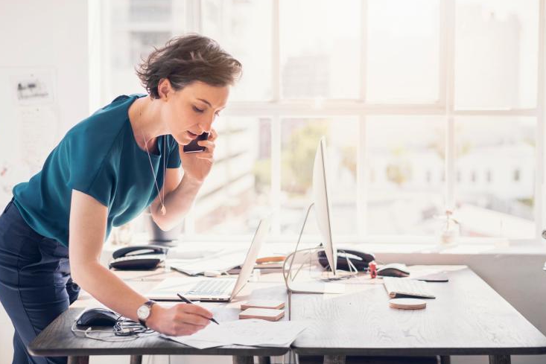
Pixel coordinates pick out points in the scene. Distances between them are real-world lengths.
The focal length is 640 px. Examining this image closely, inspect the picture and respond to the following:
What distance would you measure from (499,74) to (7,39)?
7.94 feet

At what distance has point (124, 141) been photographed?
1.86m

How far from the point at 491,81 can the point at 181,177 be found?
1747 mm

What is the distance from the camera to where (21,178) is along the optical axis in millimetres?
3085

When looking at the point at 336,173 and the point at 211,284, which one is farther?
the point at 336,173

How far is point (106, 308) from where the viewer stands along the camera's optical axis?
1.97m

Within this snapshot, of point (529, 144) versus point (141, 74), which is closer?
point (141, 74)

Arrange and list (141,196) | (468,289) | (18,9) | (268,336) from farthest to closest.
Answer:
(18,9) > (468,289) > (141,196) > (268,336)

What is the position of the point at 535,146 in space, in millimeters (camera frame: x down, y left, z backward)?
(-176, -1285, -3184)

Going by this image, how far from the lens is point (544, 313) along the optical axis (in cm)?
299

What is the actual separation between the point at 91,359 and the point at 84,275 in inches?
58.5

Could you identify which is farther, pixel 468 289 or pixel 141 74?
pixel 468 289

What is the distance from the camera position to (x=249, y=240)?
3271 mm

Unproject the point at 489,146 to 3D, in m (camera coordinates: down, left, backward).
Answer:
(-0.18, -1.08, -3.23)

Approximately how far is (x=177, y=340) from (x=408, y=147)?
1.92 meters

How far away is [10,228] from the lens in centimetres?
201

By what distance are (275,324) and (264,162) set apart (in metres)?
1.54

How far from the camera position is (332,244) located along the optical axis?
2.10 m

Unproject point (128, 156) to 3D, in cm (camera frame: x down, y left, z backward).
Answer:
(-8, 43, -190)

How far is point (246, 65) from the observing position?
3.28 meters

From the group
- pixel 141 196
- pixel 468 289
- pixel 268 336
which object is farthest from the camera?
pixel 468 289

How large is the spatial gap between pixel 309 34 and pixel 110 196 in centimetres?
174

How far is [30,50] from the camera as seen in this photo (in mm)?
3052
